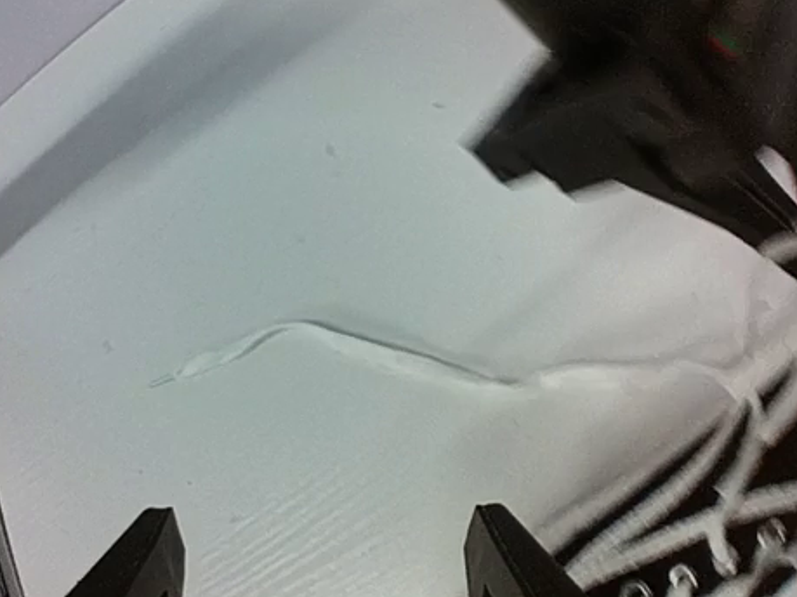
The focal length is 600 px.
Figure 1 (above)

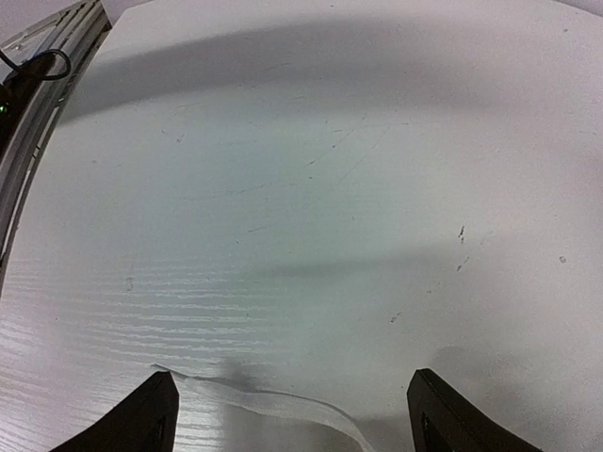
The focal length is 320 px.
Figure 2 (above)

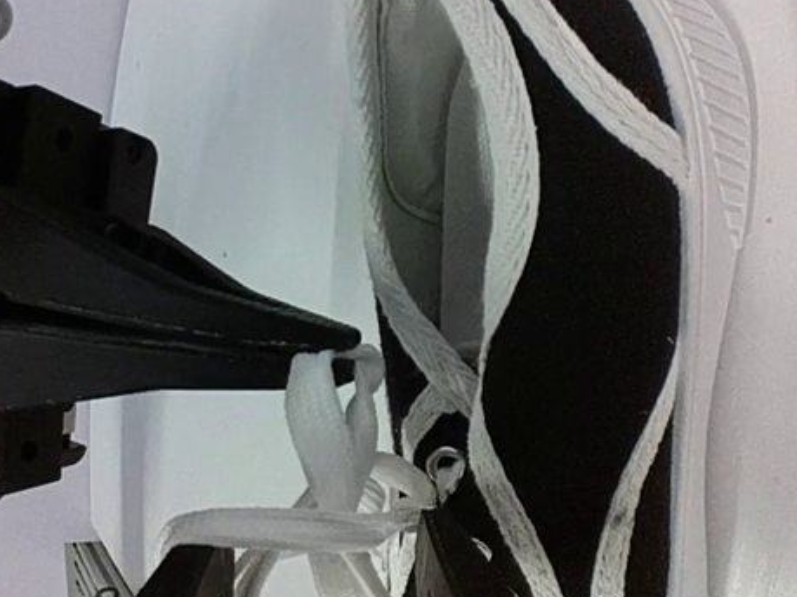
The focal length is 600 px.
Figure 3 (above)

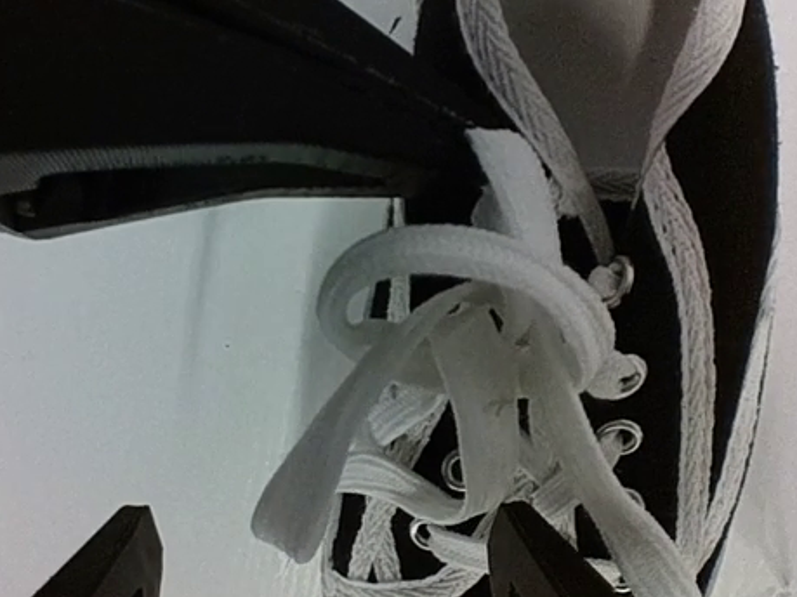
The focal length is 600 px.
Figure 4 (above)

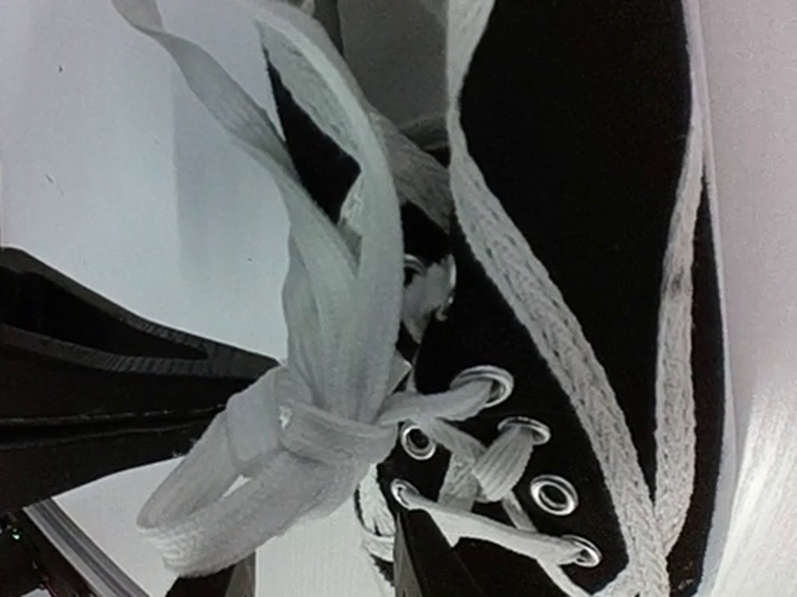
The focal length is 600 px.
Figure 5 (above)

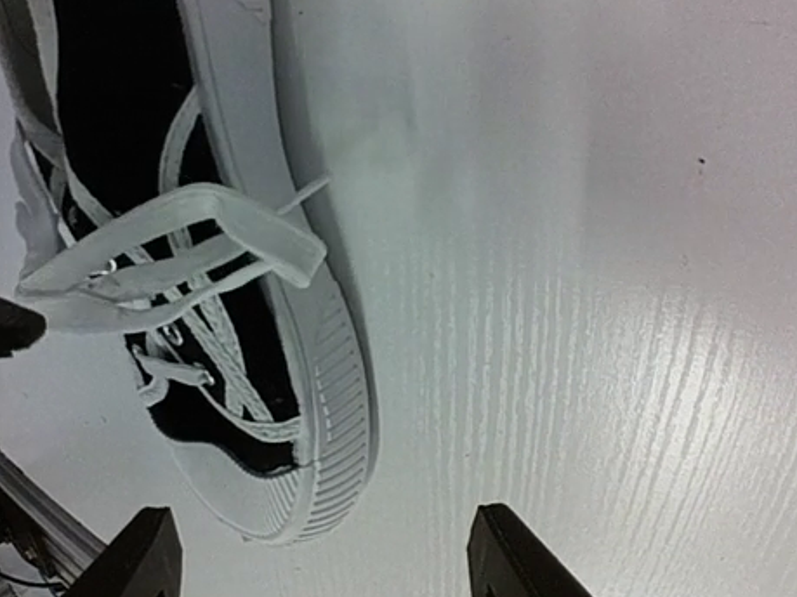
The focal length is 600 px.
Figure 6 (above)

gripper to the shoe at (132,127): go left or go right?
left
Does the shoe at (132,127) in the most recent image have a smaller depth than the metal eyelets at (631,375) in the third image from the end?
no
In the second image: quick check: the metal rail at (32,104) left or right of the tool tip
left
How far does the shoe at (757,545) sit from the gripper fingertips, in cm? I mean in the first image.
11.5 centimeters
